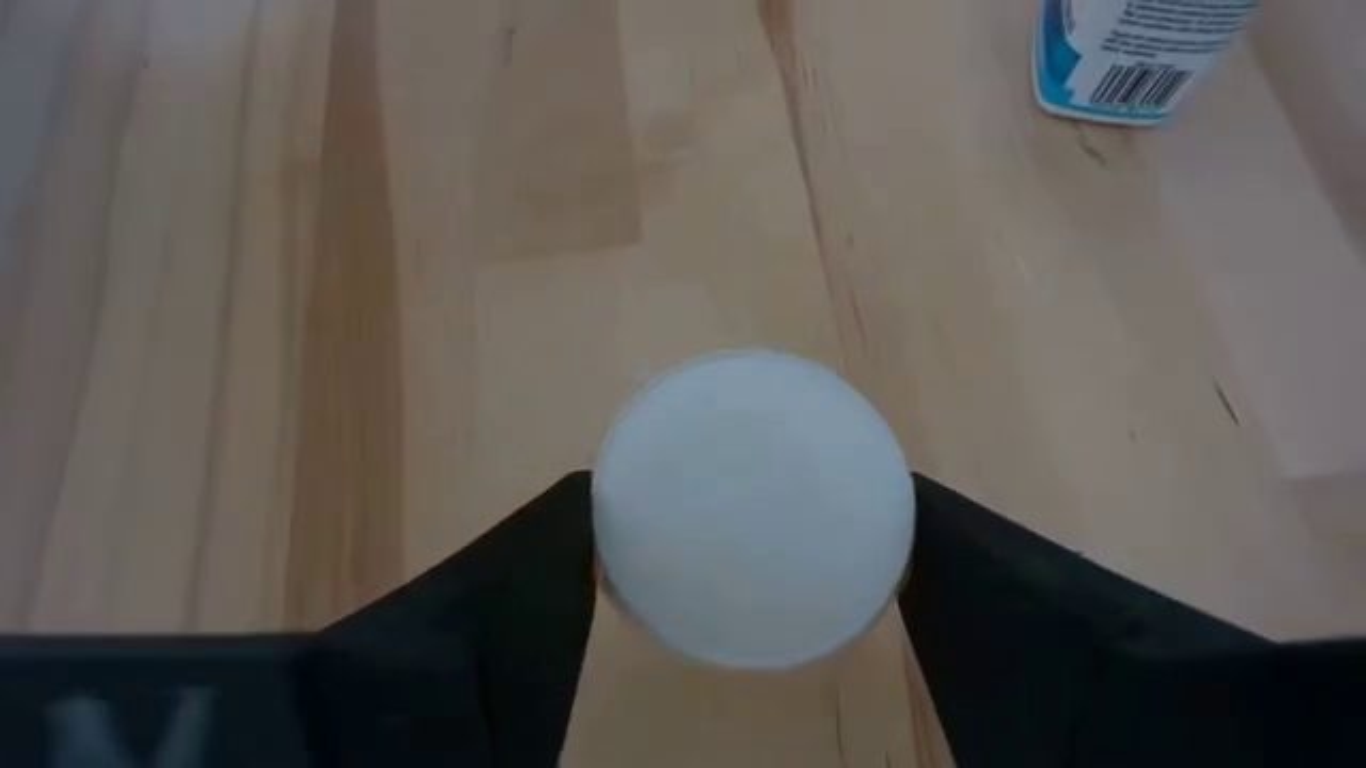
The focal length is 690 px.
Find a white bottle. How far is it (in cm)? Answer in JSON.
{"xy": [1125, 52], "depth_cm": 17.1}
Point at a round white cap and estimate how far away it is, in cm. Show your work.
Location: (752, 478)
Edge pixels: (594, 508), (912, 508)
Apparent size = 912 − 594 = 318 px
Actual size ≈ 4.3 cm
Depth = focal length × actual size / apparent size = 690 × 4.3 / 318 = 9.3 cm
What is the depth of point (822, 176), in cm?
19.2
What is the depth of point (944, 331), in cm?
17.4
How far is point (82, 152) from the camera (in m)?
0.21
